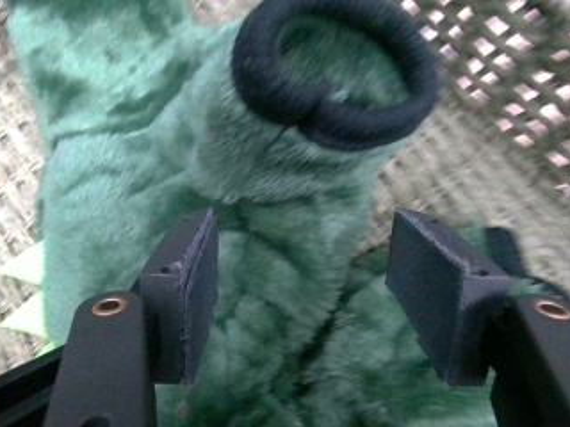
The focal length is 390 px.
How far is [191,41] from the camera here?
146 millimetres

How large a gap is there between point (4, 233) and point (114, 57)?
97 mm

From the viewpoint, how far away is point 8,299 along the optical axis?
0.545 ft

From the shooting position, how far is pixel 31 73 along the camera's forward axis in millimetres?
161

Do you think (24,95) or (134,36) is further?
(24,95)

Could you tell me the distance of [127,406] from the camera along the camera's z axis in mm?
48

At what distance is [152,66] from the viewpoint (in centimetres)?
16.0

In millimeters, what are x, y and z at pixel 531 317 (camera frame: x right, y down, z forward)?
(40, 17, 64)

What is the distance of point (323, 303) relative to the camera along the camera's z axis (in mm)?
124

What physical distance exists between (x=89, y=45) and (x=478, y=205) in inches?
7.10

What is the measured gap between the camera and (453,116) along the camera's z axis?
0.169 m

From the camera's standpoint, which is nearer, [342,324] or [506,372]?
[506,372]

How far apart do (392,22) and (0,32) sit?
21.9 cm

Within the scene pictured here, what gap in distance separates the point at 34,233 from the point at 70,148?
0.055m

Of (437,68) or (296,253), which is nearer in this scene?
(437,68)

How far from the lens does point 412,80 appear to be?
0.314 ft

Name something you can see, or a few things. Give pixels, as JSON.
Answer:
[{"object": "green plush toy", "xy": [268, 267]}, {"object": "dark elastic band", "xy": [337, 73]}]

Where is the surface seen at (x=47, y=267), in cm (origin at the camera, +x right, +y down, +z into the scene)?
(-9.0, 2.1, 14.3)
